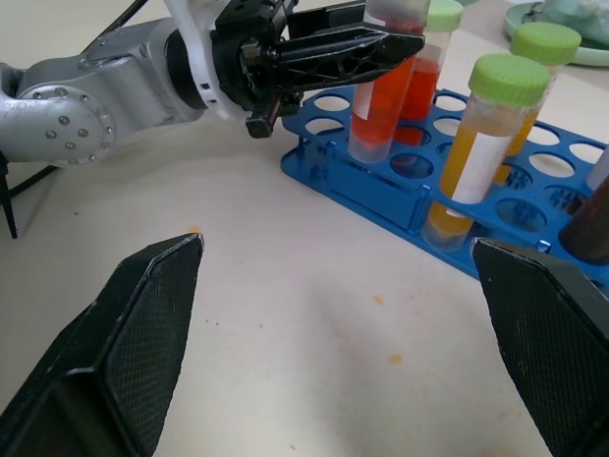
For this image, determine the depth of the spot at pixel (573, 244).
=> About 7.9 inches.
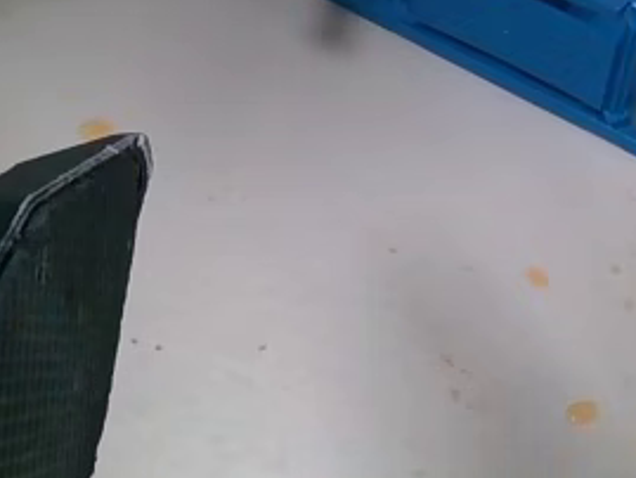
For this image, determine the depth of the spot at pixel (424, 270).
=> About 9.3 inches.
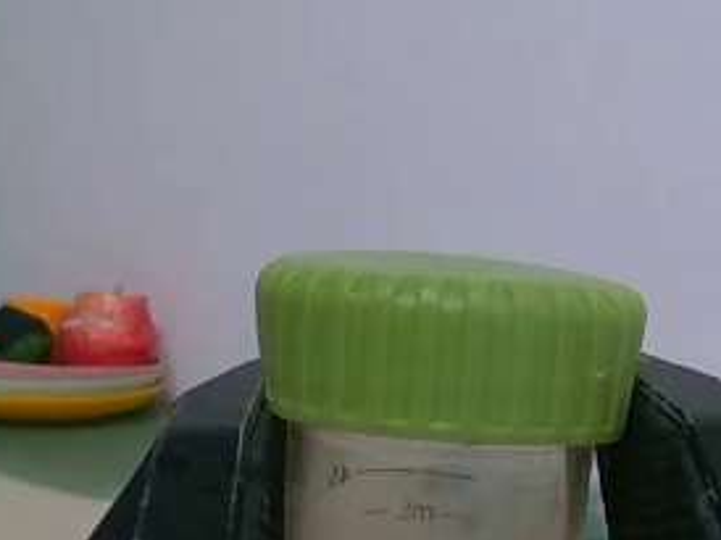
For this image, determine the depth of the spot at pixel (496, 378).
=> About 3.1 inches.
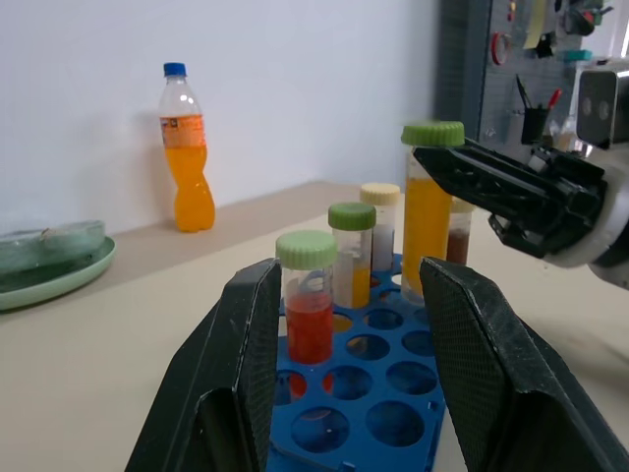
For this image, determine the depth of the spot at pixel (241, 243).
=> About 21.7 inches.
